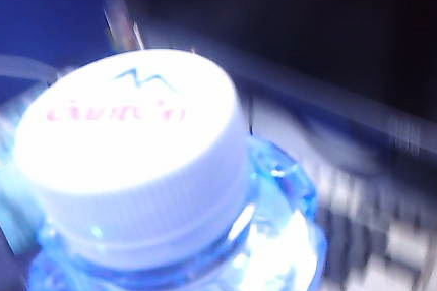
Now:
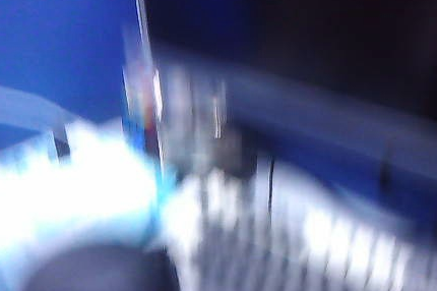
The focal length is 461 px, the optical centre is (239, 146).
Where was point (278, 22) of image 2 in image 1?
[238, 1]
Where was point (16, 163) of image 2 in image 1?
[19, 116]
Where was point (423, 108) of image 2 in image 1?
[360, 80]
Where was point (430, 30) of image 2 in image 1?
[361, 19]
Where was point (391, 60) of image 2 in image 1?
[333, 41]
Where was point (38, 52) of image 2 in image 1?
[21, 11]
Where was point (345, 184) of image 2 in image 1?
[315, 119]
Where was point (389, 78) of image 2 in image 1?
[333, 55]
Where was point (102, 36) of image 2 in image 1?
out of view
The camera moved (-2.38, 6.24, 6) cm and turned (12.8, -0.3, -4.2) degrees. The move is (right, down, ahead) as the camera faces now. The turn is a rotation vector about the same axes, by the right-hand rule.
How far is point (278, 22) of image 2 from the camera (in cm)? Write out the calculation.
Match in image 1: (238, 1)
Lens distortion: small
With the camera's turn undone = (238, 1) rotated by (-12.8, 0.3, 4.2) degrees = (247, 109)
Shift in y = 109 - 22 = 87 px
Pixels from centre = 109 - 146 = -37 px
Depth = (focal length * move down - pixels from centre * move ahead) / shift = (461 * 6.24 - (-37) * 6) / 87 = (2876.64 - (-222)) / 87 = 3098.64 / 87 = 35.6 cm
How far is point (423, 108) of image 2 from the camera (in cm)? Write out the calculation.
Match in image 1: (360, 80)
Lens distortion: small
With the camera's turn undone = (360, 80) rotated by (-12.8, 0.3, 4.2) degrees = (363, 193)
Shift in y = 193 - 108 = 85 px
Pixels from centre = 193 - 146 = 47 px
Depth = (focal length * move down - pixels from centre * move ahead) / shift = (461 * 6.24 - 47 * 6) / 85 = (2876.64 - 282) / 85 = 2594.64 / 85 = 30.5 cm
